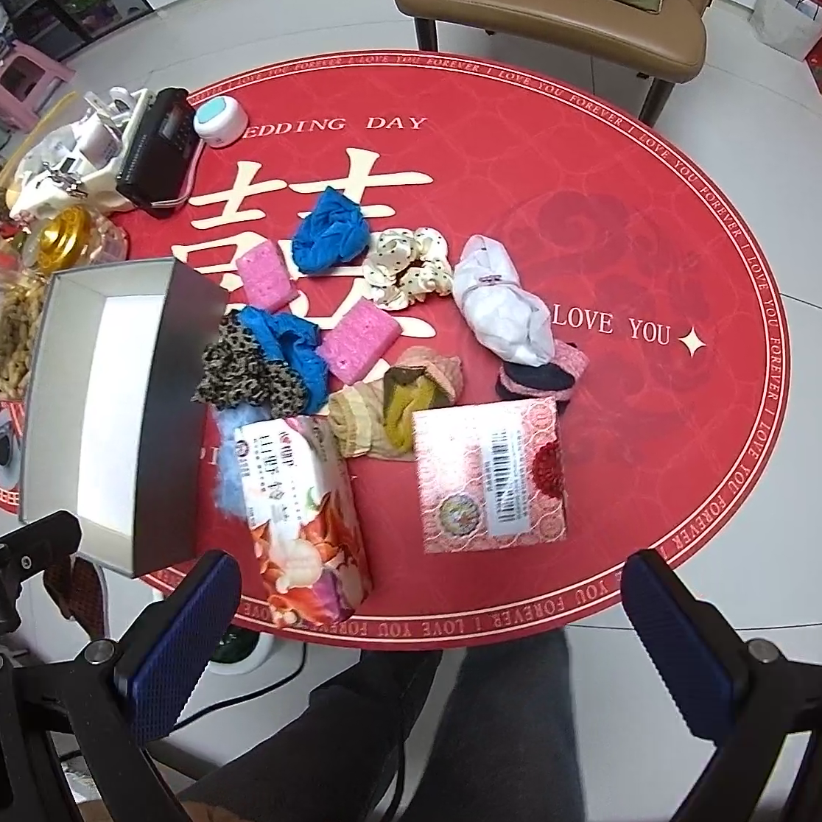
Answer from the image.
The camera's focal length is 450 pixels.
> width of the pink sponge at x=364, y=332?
I'd say 2.7 inches.
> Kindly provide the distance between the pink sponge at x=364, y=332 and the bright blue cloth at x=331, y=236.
3.7 inches
